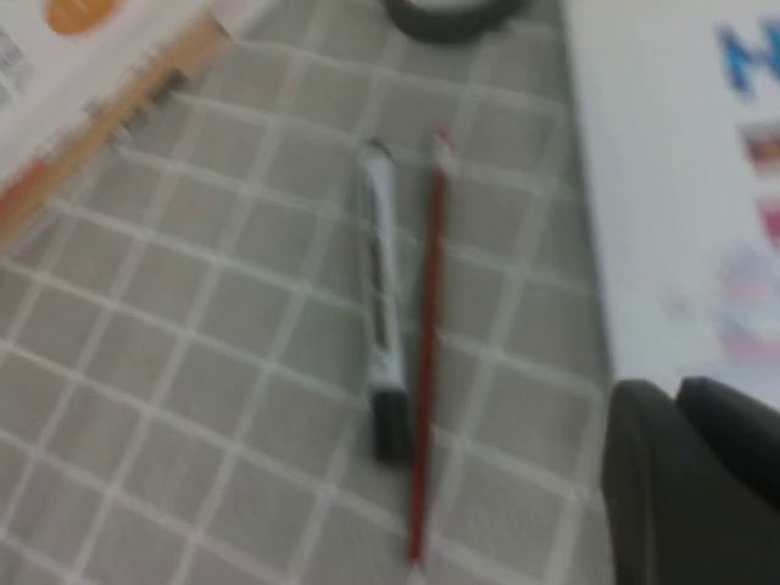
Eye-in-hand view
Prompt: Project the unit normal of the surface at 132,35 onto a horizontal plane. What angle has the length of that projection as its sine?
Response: 70°

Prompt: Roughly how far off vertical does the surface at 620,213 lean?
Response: 87°

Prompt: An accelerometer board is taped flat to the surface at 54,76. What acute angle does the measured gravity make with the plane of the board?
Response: 75°

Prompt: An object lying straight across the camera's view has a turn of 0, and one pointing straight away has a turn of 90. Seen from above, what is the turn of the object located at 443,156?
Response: 85°

